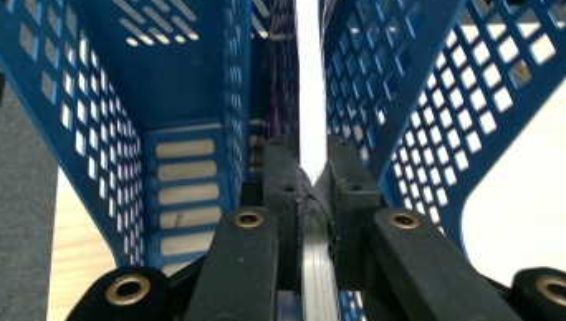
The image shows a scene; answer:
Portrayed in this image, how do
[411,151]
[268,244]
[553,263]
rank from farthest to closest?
[553,263] > [411,151] > [268,244]

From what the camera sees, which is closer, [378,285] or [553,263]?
[378,285]

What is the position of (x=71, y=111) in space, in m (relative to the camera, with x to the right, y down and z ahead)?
(-0.104, -0.024, 0.174)

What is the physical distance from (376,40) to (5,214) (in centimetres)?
104.6

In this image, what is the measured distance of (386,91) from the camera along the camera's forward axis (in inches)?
7.99

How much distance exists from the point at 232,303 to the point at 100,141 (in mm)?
192

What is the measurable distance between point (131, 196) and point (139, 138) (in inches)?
3.11

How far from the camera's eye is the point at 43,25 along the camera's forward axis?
0.148 meters

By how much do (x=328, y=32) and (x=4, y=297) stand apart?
981mm

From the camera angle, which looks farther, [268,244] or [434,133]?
[434,133]

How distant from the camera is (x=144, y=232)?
324 mm

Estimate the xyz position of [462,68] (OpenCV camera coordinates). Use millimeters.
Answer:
(130, -66, 258)

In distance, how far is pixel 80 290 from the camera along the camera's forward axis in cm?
31.4

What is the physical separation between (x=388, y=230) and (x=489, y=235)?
37.1 centimetres

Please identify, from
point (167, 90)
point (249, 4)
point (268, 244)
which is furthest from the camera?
point (167, 90)

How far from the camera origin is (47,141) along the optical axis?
0.147 metres

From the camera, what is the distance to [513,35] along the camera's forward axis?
0.213 m

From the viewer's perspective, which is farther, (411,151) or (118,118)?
(411,151)

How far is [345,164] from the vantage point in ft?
0.309

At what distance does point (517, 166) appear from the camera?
416 mm

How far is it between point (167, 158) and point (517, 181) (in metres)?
0.385

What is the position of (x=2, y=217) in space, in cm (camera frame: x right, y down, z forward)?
(-70.9, 14.5, 89.3)

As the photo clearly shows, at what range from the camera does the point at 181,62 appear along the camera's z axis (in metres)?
0.278
